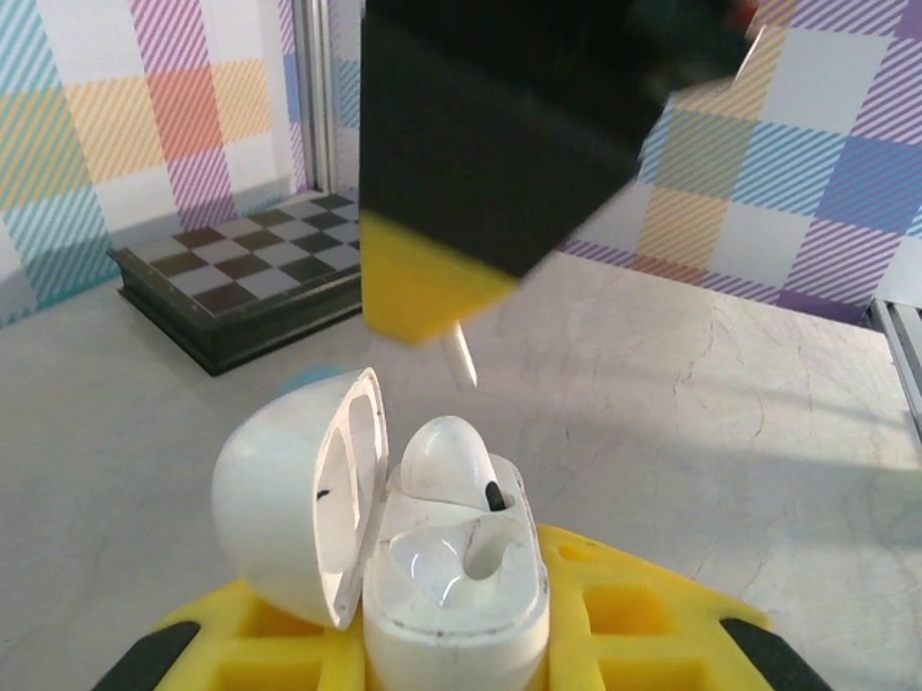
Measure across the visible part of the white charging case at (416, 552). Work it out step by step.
True size ≈ 4.0 cm
Edge pixels: (246, 421), (543, 651)
Size in pixels = sqrt((543 - 246)^2 + (651 - 421)^2) = 376 px
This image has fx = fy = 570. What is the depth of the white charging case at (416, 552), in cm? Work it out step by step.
Distance from the camera = focal length * true size / size in pixels = 570 * 4.0 / 376 = 6.1 cm
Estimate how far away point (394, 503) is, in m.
0.073
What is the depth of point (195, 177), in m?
0.657
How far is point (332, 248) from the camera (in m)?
0.546
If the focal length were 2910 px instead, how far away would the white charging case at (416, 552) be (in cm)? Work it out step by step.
Distance from the camera = focal length * true size / size in pixels = 2910 * 4.0 / 376 = 31.0 cm
